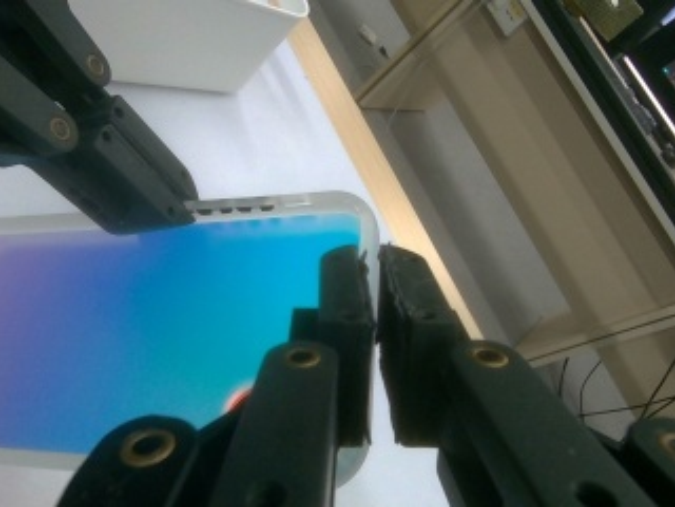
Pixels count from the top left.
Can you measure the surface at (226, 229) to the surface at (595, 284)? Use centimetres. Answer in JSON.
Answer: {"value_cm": 171.2}
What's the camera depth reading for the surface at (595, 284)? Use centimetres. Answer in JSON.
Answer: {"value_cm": 156.7}
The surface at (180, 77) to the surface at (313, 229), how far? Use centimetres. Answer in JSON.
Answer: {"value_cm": 27.2}
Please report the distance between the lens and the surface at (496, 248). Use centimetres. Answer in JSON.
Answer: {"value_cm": 225.4}
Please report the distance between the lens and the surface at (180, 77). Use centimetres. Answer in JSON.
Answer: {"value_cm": 33.0}
